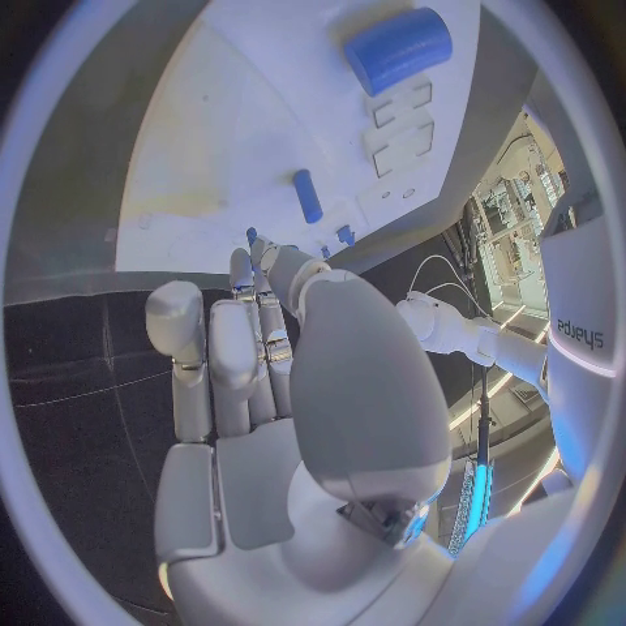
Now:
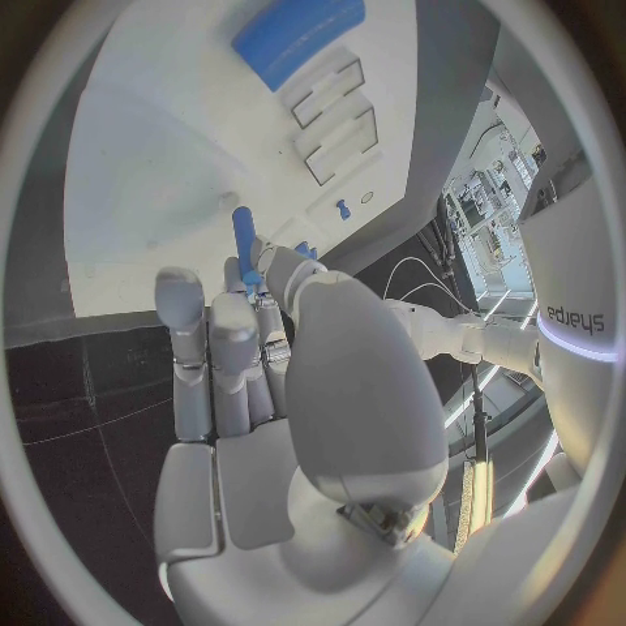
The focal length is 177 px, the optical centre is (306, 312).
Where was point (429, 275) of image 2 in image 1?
[453, 275]
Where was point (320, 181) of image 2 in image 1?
[379, 174]
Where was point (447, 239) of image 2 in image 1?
[471, 243]
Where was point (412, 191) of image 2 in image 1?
[446, 193]
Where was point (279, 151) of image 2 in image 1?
[351, 142]
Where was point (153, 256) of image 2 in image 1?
[216, 215]
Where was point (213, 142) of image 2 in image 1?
[302, 121]
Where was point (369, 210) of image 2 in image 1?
[407, 205]
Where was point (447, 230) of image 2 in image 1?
[471, 233]
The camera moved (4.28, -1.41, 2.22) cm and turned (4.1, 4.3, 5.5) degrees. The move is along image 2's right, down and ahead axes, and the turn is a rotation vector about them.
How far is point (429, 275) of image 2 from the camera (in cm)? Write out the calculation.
Match in image 1: (453, 275)
Lens distortion: too large to triangulate
Depth by eye ≈ 64.7 cm
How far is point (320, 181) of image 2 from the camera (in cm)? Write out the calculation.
Match in image 1: (379, 174)
Lens distortion: too large to triangulate
Depth by eye ≈ 15.2 cm
